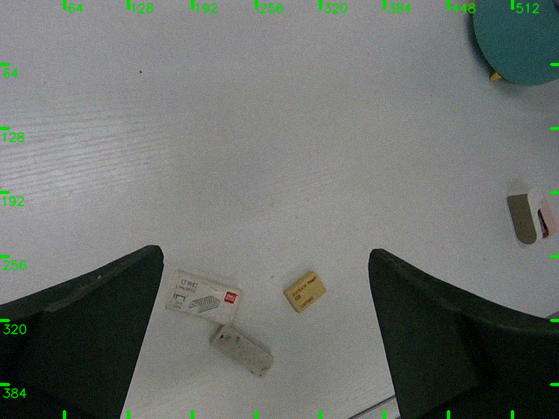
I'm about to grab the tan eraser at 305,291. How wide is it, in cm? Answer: approximately 2.4 centimetres
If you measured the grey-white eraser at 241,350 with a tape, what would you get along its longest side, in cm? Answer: approximately 5.6 centimetres
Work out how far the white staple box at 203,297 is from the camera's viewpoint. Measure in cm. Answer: approximately 26.8 centimetres
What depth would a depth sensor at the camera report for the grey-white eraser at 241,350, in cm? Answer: approximately 27.8 centimetres
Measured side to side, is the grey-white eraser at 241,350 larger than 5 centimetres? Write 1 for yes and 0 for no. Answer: 0
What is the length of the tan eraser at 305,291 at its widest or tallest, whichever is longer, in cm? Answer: approximately 3.4 centimetres
